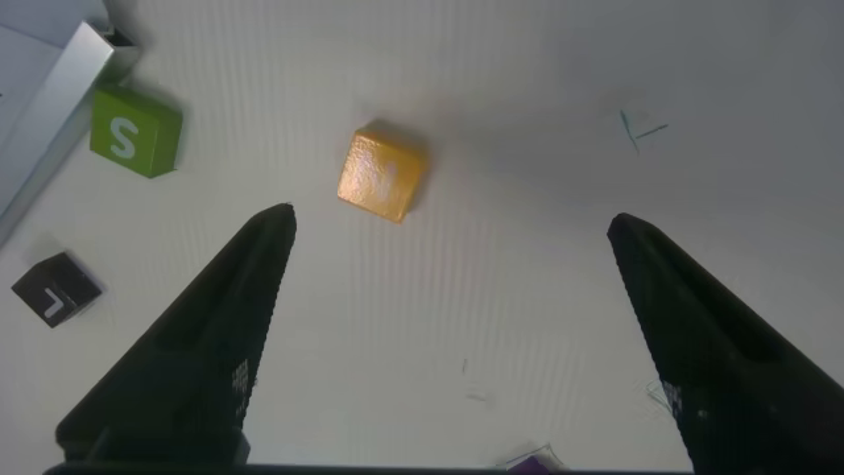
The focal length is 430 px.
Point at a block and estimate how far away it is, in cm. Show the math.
Position in the image: (136, 126)
Edges: (121, 164), (147, 98)
Span in pixels = √((147 - 121)² + (164 - 98)²) = 71 px
Actual span ≈ 3.1 cm
Distance = focal length · actual span / span in pixels = 430 · 3.1 / 71 = 18.8 cm
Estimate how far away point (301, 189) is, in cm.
19.3
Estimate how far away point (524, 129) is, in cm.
16.9
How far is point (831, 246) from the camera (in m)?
0.17
